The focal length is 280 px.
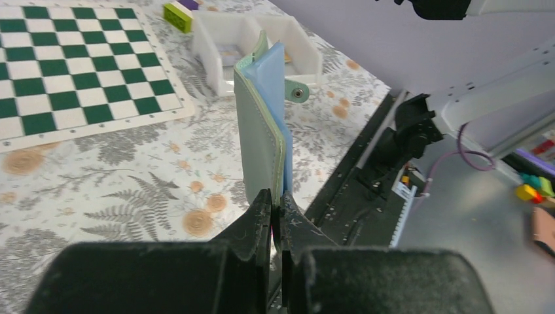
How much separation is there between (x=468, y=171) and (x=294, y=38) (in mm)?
528

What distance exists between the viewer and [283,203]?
0.119 meters

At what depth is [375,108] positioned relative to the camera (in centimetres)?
70.1

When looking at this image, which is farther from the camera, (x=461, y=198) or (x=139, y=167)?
(x=461, y=198)

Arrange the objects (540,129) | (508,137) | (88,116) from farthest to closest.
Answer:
(508,137), (540,129), (88,116)

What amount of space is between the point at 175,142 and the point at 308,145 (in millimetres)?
245

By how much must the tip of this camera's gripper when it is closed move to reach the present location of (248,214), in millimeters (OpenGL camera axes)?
(-9, -2, 45)

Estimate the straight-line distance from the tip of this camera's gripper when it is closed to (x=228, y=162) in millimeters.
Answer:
328

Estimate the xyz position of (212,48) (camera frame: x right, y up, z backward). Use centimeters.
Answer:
(-11.7, 19.7, -49.5)

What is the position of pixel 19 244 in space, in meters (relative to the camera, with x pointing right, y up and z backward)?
(-0.292, -0.095, -0.313)

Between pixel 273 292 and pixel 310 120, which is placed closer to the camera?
pixel 273 292

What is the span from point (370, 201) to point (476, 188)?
1.058ft

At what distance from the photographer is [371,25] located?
750mm

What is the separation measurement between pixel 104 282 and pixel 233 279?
1.9cm

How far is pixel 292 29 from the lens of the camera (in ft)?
2.138

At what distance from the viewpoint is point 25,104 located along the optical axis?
1.327 feet

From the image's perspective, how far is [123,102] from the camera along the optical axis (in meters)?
0.461

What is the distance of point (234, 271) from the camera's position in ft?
0.142

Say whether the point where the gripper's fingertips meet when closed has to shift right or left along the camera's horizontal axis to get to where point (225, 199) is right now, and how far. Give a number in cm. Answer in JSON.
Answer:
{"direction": "left", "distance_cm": 7.9}

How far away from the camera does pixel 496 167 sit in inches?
28.62

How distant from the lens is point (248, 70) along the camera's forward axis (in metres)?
0.154

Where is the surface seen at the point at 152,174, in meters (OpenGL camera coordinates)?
(-0.186, -0.022, -0.411)

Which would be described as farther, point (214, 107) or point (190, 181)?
point (214, 107)

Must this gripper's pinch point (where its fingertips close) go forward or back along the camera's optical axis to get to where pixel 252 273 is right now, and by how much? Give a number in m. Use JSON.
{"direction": "back", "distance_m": 0.102}

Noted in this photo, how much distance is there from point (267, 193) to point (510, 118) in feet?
2.701

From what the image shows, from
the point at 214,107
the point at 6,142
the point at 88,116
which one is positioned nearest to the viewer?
the point at 6,142

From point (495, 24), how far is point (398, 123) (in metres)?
0.366
